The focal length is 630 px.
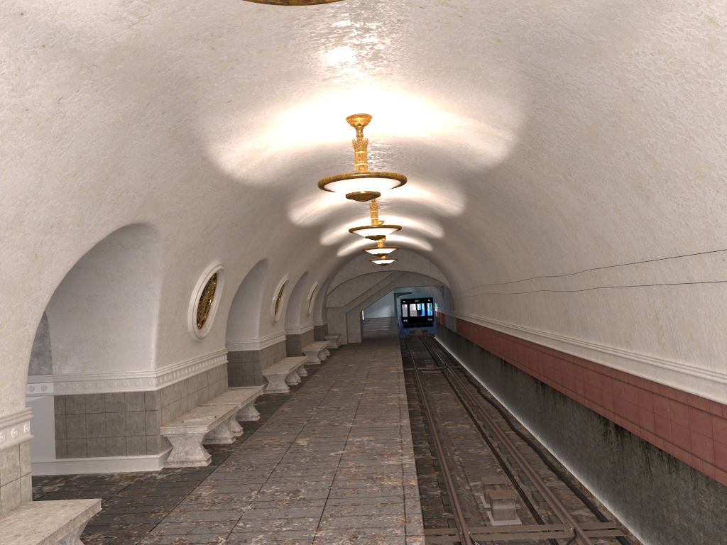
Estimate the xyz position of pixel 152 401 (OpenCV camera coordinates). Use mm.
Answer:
(-2592, 1587, 7754)

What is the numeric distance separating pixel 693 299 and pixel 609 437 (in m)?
3.50

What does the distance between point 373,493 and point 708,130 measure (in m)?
4.43

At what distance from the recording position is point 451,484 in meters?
9.15

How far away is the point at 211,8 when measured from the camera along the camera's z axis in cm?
405

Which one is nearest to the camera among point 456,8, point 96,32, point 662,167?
point 96,32

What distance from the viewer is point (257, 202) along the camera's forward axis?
29.9 feet

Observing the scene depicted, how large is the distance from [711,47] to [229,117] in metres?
4.02

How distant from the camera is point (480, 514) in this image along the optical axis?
8.84m

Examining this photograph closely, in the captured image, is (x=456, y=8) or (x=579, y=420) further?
(x=579, y=420)

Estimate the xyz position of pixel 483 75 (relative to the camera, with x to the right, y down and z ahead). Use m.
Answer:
(1.02, -1.67, 5.33)

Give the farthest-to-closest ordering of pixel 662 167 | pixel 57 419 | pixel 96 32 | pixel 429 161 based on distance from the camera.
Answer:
pixel 429 161, pixel 57 419, pixel 662 167, pixel 96 32

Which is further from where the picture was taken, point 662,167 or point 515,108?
point 515,108

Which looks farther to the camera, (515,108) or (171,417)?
(171,417)

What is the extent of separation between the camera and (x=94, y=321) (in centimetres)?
779

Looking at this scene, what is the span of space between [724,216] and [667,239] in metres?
1.00

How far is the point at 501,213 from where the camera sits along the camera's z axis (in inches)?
390

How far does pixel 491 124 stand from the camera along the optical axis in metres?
6.48

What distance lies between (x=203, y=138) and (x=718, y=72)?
169 inches

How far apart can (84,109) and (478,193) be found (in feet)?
21.7

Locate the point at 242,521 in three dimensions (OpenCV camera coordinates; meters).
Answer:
(-1.10, 2.27, 5.73)

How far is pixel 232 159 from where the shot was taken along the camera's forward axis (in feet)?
22.9

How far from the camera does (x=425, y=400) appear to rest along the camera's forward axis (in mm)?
16581
